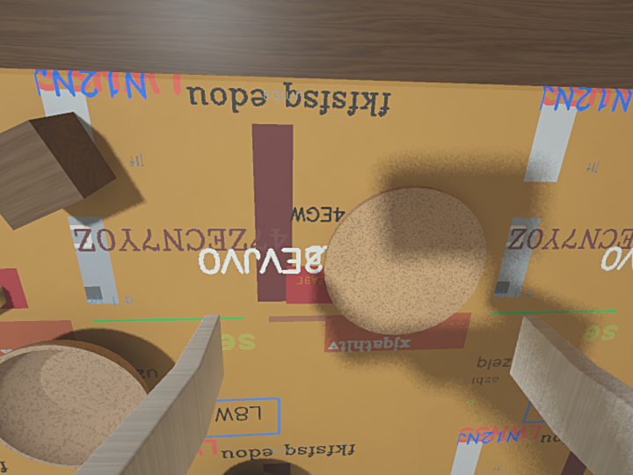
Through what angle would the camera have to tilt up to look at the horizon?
66°
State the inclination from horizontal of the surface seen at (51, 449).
62°
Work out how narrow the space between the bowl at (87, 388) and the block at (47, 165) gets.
6 cm
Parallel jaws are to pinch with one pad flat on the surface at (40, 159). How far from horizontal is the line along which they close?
90°
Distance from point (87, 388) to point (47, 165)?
13 cm
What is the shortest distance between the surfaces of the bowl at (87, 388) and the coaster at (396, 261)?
10 cm
